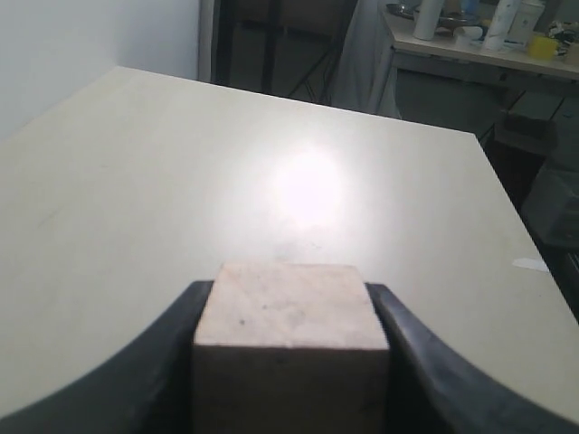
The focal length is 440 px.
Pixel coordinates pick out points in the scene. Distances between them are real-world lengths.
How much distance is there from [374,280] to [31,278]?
1.064ft

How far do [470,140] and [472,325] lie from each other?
479 millimetres

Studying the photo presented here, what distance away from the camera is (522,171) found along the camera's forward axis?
2.051m

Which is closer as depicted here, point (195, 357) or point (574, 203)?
point (195, 357)

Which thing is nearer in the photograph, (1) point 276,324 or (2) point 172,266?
(1) point 276,324

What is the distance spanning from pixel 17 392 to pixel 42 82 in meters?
0.480

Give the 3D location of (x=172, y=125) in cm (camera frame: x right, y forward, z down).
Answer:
(-17.9, 69.1, -11.1)

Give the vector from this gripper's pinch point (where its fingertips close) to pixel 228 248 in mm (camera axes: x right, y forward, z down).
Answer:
(-64, 351, 23)

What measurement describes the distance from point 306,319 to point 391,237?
1.489 ft

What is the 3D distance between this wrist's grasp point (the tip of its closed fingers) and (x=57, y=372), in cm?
28.7

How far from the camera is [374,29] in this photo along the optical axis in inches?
77.11

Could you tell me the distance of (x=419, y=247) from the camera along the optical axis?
523 mm

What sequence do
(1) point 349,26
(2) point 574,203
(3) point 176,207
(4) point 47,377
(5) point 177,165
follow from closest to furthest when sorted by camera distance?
(4) point 47,377
(3) point 176,207
(5) point 177,165
(2) point 574,203
(1) point 349,26

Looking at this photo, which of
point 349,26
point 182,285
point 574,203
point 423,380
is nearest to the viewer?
point 423,380

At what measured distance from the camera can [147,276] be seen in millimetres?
421

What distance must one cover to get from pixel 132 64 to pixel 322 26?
2.532 metres

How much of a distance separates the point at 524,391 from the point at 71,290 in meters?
0.397

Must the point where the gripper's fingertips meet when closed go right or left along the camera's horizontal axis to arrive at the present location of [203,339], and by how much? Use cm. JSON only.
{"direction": "left", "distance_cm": 1.8}

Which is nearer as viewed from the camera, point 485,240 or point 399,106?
point 485,240

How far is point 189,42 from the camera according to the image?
128.1 centimetres

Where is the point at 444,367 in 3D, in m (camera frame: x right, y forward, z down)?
(0.027, 0.077, 0.029)

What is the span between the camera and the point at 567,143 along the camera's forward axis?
7.352ft

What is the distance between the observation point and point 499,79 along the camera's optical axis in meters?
1.550

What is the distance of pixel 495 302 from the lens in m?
0.465

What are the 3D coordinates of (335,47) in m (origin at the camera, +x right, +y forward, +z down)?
(0.254, 2.396, -0.801)

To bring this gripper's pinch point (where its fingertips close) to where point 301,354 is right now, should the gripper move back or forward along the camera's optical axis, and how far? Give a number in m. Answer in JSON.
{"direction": "back", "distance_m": 0.036}

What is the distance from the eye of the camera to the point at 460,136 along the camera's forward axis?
2.719 ft
